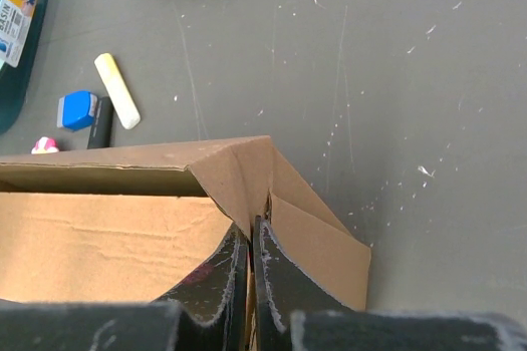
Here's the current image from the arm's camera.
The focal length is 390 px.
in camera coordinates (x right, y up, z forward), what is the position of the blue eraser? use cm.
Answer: (-23.0, 8.4, 48.4)
